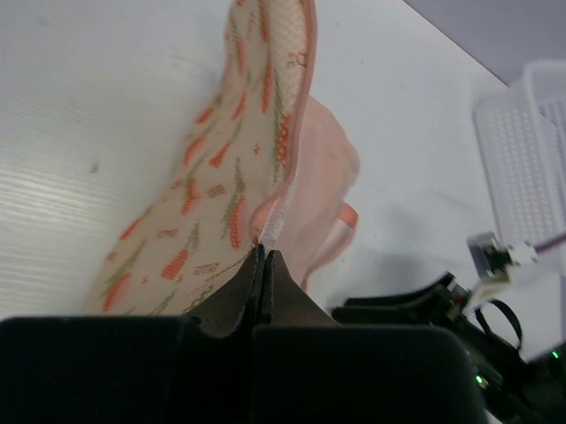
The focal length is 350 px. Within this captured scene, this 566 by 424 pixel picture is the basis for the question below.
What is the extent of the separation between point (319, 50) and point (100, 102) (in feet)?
0.880

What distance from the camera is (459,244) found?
544 millimetres

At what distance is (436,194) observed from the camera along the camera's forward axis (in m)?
0.525

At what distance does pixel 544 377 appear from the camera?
0.824 feet

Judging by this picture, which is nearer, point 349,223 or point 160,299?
point 160,299

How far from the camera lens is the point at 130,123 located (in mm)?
300

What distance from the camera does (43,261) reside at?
257mm

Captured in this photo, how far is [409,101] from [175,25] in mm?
344

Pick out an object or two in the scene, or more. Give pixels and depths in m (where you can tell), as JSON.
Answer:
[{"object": "printed bag", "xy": [221, 177]}, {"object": "bra", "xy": [324, 190], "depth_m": 0.395}]

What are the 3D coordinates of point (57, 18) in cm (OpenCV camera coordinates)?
(-18.3, -16.0, 28.0)

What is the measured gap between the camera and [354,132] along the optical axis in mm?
446

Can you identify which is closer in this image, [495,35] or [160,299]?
[160,299]

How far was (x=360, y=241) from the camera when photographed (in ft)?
1.421

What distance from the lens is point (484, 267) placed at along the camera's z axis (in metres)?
0.305

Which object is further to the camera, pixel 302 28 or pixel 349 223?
pixel 349 223

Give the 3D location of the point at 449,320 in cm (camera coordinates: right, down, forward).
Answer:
(14.5, 9.1, 29.6)

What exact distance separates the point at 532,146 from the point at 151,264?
1.832 feet

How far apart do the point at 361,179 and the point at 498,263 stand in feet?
0.628
